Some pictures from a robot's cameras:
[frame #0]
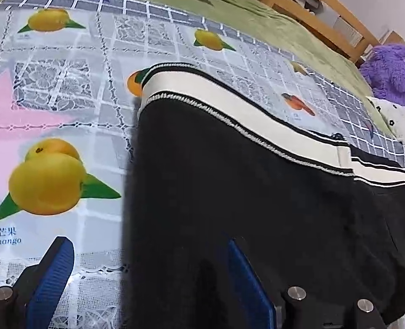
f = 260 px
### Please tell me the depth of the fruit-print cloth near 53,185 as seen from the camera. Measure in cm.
15.1

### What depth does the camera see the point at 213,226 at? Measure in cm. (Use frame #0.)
15.5

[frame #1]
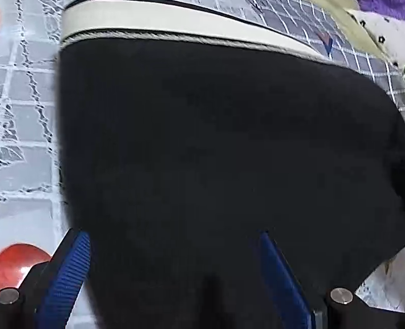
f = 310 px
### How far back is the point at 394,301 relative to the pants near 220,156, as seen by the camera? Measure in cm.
5.1

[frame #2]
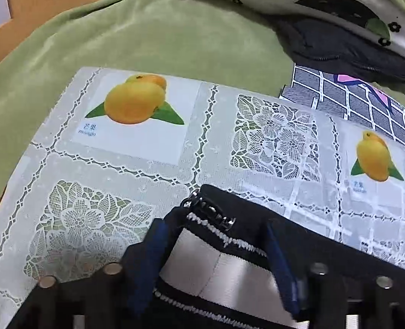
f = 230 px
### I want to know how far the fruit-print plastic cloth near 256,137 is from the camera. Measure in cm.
19.0

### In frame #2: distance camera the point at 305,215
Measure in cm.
16.0

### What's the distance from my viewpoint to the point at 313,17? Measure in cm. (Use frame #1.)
61.6

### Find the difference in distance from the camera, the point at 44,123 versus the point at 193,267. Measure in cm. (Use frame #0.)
4.5

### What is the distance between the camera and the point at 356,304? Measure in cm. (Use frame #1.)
7.4

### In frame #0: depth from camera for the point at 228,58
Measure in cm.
38.8

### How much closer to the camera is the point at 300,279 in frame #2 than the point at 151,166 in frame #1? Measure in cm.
13.7

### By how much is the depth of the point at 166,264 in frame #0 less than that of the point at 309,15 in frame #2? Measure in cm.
18.8

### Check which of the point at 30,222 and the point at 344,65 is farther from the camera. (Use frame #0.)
point at 344,65

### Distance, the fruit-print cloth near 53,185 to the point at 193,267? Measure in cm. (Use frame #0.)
10.5

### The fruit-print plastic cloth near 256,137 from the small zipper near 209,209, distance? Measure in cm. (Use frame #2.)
9.0

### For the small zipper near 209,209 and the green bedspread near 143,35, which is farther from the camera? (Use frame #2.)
green bedspread

